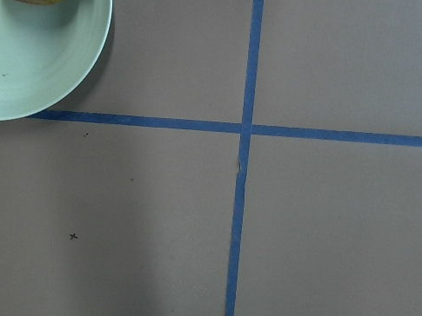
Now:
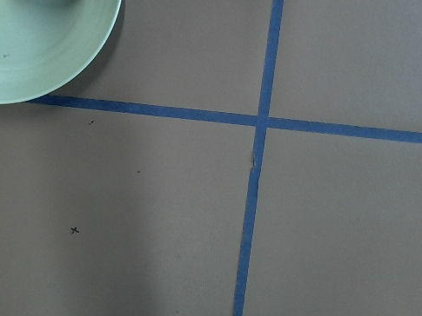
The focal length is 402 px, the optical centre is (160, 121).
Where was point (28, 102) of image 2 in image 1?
[27, 117]
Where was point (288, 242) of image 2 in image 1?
[275, 241]
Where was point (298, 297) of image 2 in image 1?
[287, 293]
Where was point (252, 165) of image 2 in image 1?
[239, 170]
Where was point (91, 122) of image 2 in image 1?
[87, 134]
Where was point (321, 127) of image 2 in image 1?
[301, 132]
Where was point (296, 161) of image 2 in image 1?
[279, 165]
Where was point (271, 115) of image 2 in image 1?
[254, 122]
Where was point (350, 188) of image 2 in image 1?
[331, 189]
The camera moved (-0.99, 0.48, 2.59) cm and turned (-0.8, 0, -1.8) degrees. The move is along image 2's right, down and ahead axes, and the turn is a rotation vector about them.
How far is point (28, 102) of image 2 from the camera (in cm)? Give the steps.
In image 1: (27, 117)
Lens distortion: small
Corrected for the turn = (27, 117) rotated by (0.8, 0, 1.8) degrees = (27, 107)
Shift in y = 107 − 102 = 5 px, too small to triangulate
Depth ≈ 38.3 cm
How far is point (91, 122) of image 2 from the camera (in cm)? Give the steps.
In image 1: (87, 134)
Lens distortion: small
Corrected for the turn = (87, 134) rotated by (0.8, 0, 1.8) degrees = (87, 126)
Shift in x = 87 − 91 = -4 px, too small to triangulate
Depth ≈ 38.4 cm
